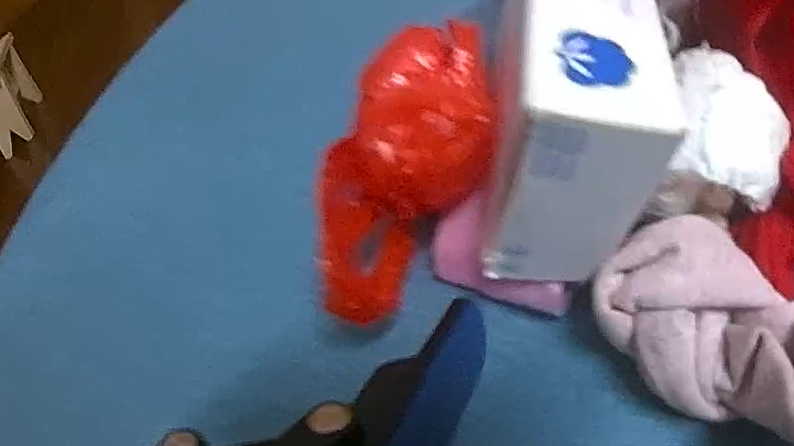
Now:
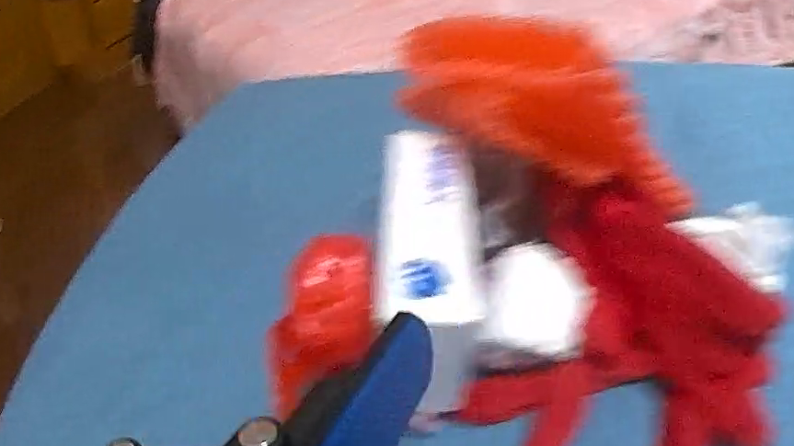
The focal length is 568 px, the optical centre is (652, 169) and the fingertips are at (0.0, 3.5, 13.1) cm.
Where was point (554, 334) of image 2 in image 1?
[765, 166]
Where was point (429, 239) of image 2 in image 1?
[595, 12]
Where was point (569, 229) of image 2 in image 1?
[755, 49]
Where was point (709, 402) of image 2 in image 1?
out of view
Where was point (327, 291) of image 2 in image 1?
[419, 95]
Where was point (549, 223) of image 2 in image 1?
[738, 35]
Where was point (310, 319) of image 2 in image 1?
[389, 137]
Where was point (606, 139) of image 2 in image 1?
out of view
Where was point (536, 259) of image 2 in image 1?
[737, 68]
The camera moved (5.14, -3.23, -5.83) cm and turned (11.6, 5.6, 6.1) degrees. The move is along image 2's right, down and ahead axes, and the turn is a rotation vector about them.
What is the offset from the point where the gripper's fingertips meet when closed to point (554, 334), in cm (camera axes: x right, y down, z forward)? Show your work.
Same point in image 1: (765, 166)
Lens distortion: small
With the camera's turn undone = (765, 166) rotated by (-11.6, -5.6, -6.1) degrees = (715, 272)
Parallax in x = 715 - 554 = 161 px
Pixels from centre = 715 - 652 = 63 px
Depth = (focal length * move right - pixels from centre * move ahead) / parallax = (568 * 5.14 - 63 * (-5.83)) / 161 = (2919.52 - (-367.29)) / 161 = 3286.81 / 161 = 20.4 cm
Right of the camera ~ -3.7 cm
Down from the camera ~ 6.2 cm
From the fingertips = (right, down, depth) - fingertips = (-3.7, 6.2, 20.4) - (0.0, 3.5, 13.1) = (-3.7, 2.7, 7.3) cm
Would closing now pinch that exact spot? no
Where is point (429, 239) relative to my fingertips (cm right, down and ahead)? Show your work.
Same point in image 1: (595, 12)
Lens distortion: too large to triangulate
Depth ~ 18.8 cm
Right of the camera ~ -7.9 cm
Down from the camera ~ 2.5 cm
From the fingertips = (right, down, depth) - fingertips = (-7.9, 2.5, 18.8) - (0.0, 3.5, 13.1) = (-7.9, -1.0, 5.7) cm
Would closing now pinch that exact spot? no
